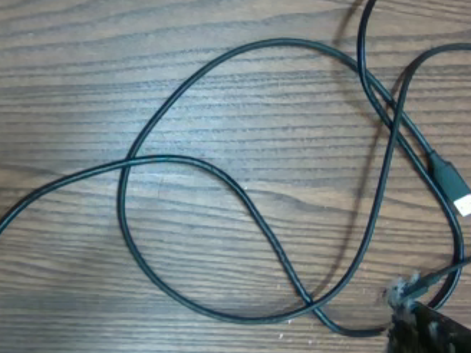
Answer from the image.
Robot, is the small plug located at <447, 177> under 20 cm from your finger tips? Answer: No
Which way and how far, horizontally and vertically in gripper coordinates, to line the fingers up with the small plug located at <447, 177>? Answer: 18.2 cm right and 7.5 cm down
